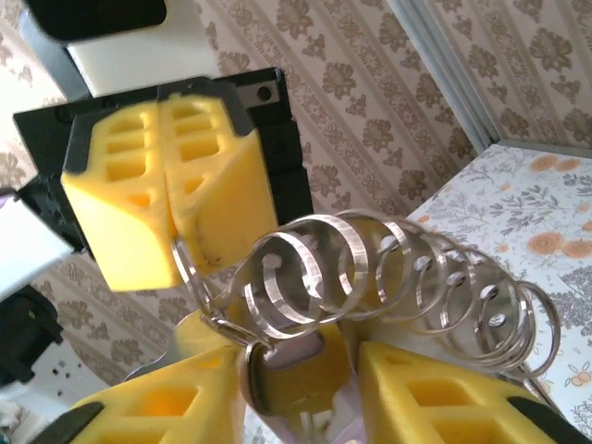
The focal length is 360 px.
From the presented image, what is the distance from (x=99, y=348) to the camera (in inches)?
30.15

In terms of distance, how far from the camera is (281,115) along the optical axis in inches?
6.20

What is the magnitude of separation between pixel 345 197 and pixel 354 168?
0.06 m

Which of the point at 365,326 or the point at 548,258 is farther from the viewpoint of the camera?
the point at 548,258

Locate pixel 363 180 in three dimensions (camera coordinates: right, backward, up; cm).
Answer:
(13.8, -76.5, 8.6)

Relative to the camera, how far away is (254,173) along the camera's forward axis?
3.77 inches

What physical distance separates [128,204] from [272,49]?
653mm

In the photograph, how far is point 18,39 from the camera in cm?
57.6

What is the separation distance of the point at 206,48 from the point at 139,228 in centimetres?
9.8

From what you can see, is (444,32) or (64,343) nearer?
(64,343)

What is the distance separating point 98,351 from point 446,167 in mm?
853

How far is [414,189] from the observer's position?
2.602ft

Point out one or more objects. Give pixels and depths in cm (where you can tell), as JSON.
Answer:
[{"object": "small key", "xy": [298, 388], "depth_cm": 9.4}, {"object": "keyring", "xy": [184, 266]}]

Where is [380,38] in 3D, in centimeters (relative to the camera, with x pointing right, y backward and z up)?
(15.6, -68.3, 34.9)

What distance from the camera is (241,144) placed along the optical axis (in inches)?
3.73

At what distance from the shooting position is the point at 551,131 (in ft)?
2.03

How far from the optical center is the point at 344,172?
751 millimetres

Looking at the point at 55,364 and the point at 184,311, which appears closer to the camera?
the point at 55,364
